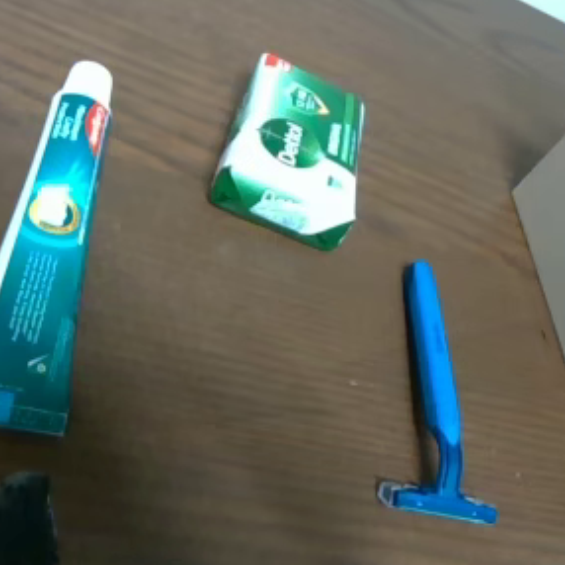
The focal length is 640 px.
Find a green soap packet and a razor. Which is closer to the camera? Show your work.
Green soap packet: pixel (287, 172), depth ≈ 25.5 cm
Razor: pixel (435, 500), depth ≈ 21.7 cm
Comparison: 21.7 < 25.5
Closer to the camera: razor
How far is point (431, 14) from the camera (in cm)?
47.7
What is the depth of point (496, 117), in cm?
42.9
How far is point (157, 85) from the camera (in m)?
0.293
